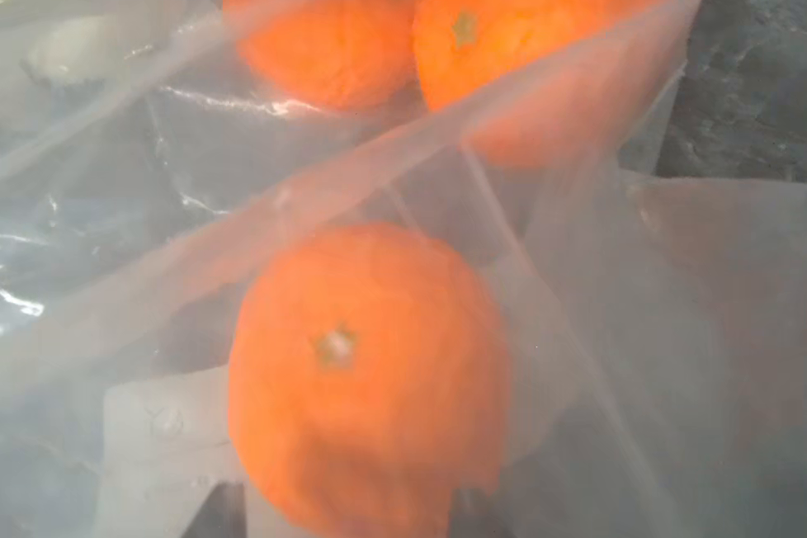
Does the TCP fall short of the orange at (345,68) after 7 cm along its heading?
Yes
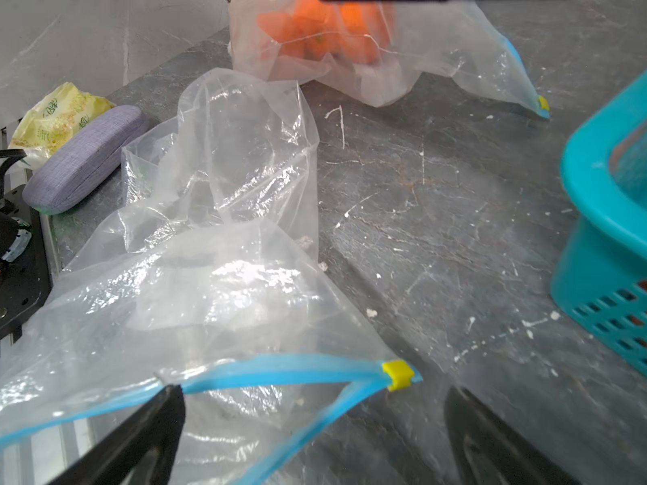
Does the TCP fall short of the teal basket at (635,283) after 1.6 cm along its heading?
Yes
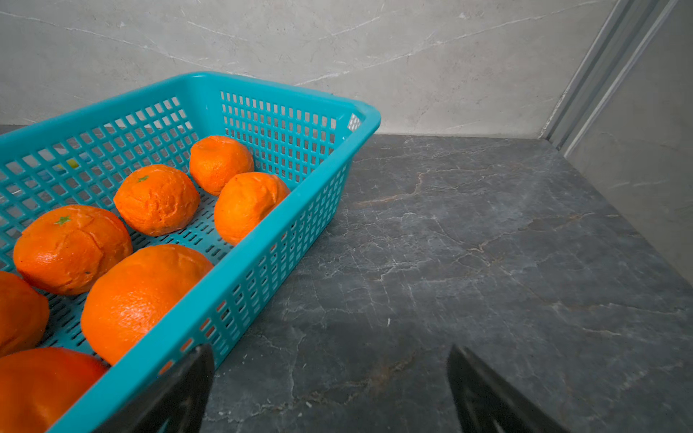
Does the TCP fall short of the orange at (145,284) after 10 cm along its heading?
No
